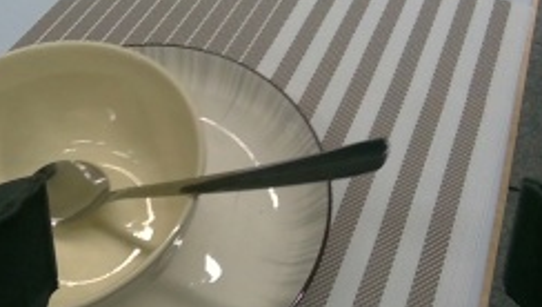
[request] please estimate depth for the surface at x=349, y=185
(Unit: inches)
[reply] 10.4 in
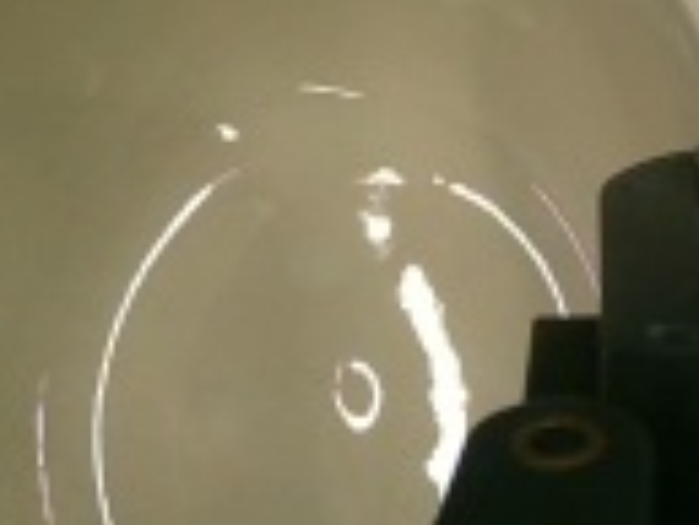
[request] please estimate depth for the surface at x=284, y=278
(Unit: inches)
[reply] 7.0 in
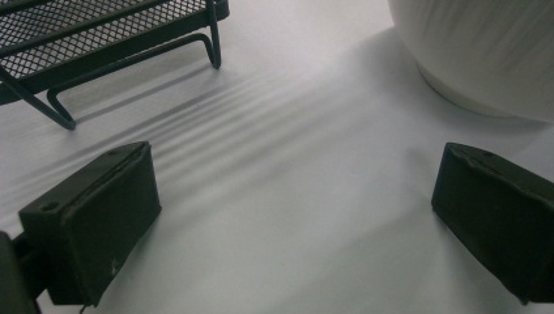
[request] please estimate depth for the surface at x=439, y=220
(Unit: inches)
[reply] 3.8 in
